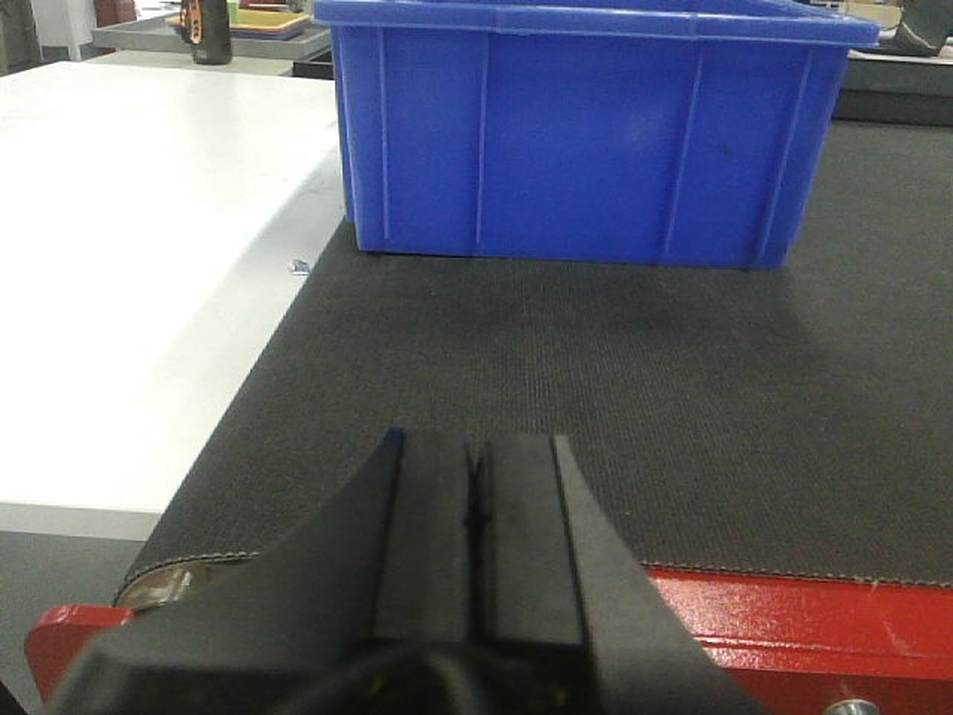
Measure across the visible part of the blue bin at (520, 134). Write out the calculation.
Real span ~ 31.5 cm
Edges: (343, 134), (824, 134)
Apparent span = 824 - 343 = 481 px
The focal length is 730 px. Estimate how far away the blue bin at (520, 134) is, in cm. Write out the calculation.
Distance = focal length * real span / apparent span = 730 * 31.5 / 481 = 47.8 cm
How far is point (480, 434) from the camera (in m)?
0.34
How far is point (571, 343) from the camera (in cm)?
42.5
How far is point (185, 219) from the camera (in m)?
0.64
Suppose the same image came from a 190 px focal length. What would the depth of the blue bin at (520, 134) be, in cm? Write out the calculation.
Distance = focal length * real span / apparent span = 190 * 31.5 / 481 = 12.4 cm
